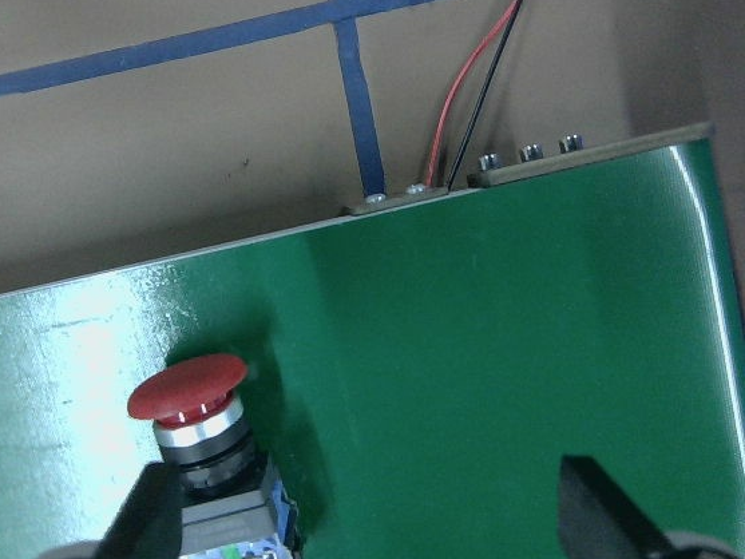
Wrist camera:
In the left-right direction, how far is the red cap from the fingers? [cm] Return JSON. Positive means left. -> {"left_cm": 5}
how much further does the gripper need to advance to be level with the red cap
[cm] Return JSON. -> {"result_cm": 4}
